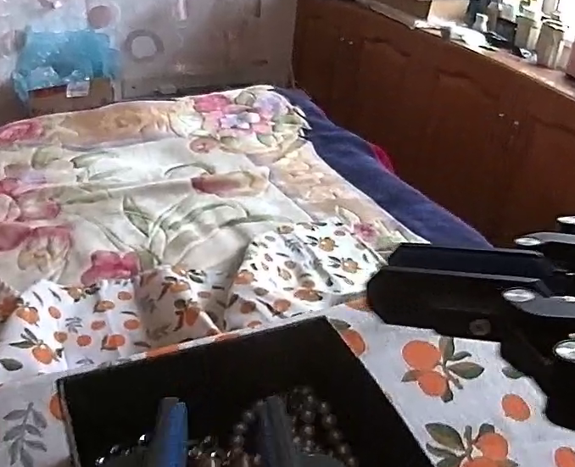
> Need depth of the orange-print cloth near column 521, row 446 from the camera. [cm] Number only.
26.5
> how far past the floral quilt near column 55, row 208 is the cluttered wooden cabinet near column 479, row 90, depth-wise
[cm] Number only.
56.1
> Checking: how far is the black open box near column 335, row 378 from my camera right now? [cm] Number only.
24.1
